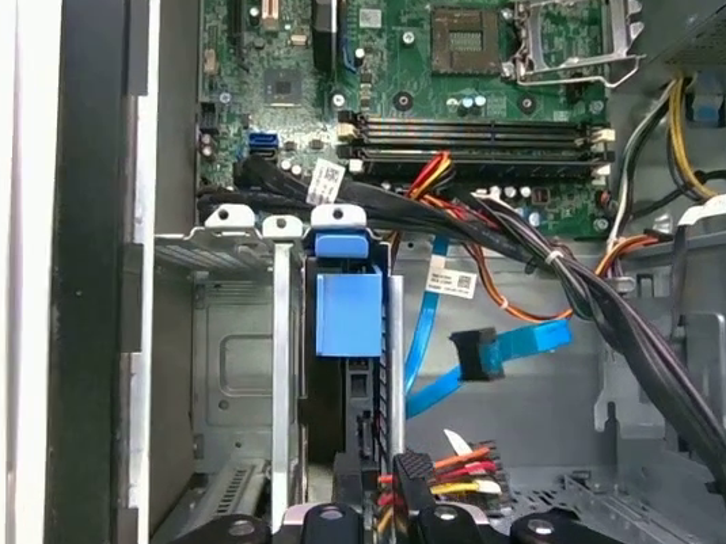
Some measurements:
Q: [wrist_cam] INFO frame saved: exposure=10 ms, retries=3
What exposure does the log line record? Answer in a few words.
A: 10 ms
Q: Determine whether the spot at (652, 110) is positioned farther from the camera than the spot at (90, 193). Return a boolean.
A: True
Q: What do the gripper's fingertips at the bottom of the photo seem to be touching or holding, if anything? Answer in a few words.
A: Nothing clearly visible
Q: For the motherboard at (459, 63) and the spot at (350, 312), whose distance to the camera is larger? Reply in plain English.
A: Seen from the camera, of the motherboard at (459, 63) and the spot at (350, 312) the further one is the motherboard.
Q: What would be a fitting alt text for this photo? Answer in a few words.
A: Inside an open desktop computer case
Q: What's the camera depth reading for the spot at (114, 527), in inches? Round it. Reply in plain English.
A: Looking through the camera, the spot at (114, 527) is about 6 inches away.
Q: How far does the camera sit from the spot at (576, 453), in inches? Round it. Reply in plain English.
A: The range from the camera to the spot at (576, 453) is 13 inches.
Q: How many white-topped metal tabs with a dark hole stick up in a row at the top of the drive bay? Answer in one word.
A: Three
